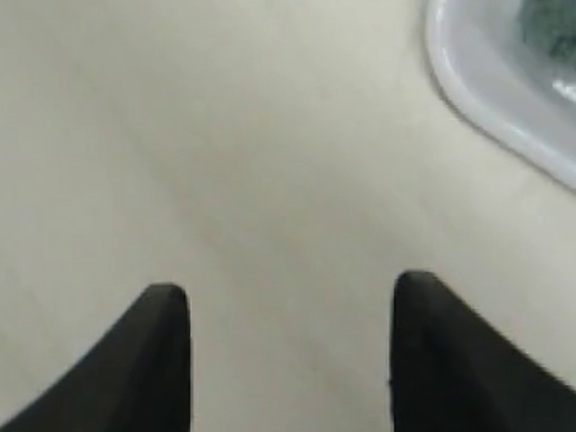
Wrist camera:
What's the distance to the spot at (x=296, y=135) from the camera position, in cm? 23.2
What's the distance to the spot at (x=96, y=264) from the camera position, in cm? 24.2
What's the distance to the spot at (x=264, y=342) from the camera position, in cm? 23.9
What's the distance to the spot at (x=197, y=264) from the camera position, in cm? 23.9
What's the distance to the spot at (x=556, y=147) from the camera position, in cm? 22.5
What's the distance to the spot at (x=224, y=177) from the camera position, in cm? 23.5
